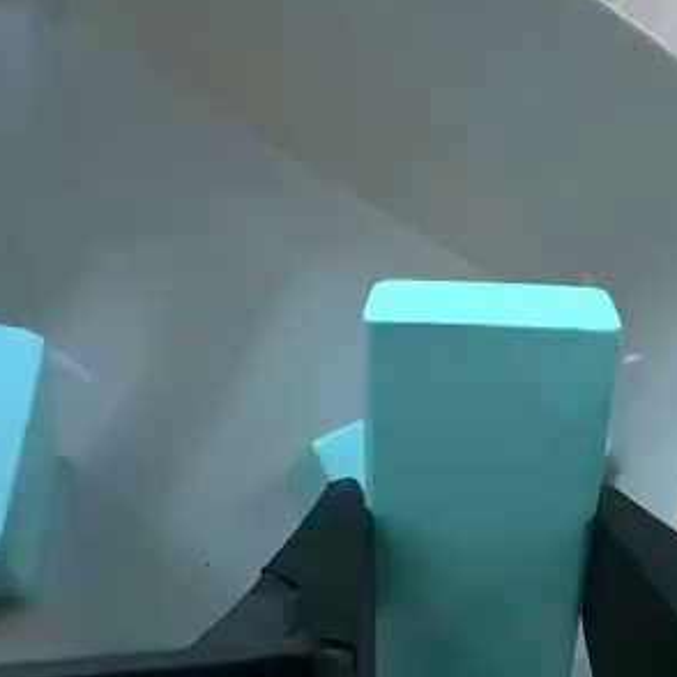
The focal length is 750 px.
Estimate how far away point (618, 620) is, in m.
0.088
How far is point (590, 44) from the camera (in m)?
0.145
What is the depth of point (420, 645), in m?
0.103
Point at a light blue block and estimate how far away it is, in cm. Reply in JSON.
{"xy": [493, 355], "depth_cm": 8.7}
